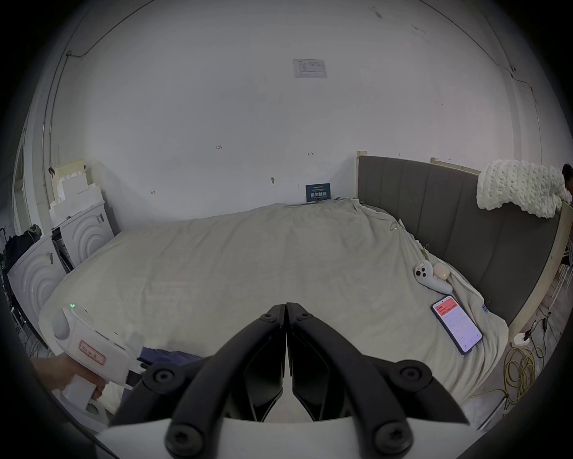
- Which is at a greater distance from the camera, the surface at (218, 169) or the surface at (390, 244)?
- The surface at (218, 169)
- For this image, determine the depth of the surface at (266, 249).
- About 655 mm
- camera to the surface at (252, 155) distance pls
- About 1088 mm
- What depth does the camera see the surface at (396, 195) at?
- About 666 mm
- Measure how far the surface at (321, 124) and the surface at (218, 169) are from each other.
- About 775 mm
- Find the distance between the surface at (396, 195) and the surface at (266, 249).
- About 619 mm
- What's the camera's distance to the surface at (333, 119)?
- About 1011 mm
- What's the distance to the surface at (321, 124) from the camera position?
- About 1024 mm
